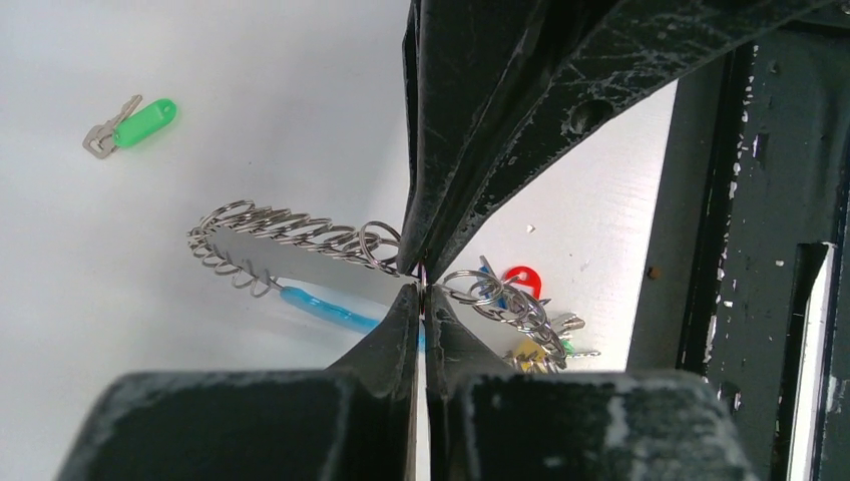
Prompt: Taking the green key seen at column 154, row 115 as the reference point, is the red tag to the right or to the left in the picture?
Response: Right

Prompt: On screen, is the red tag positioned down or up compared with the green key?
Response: Down

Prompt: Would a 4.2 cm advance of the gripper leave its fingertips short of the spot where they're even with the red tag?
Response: Yes

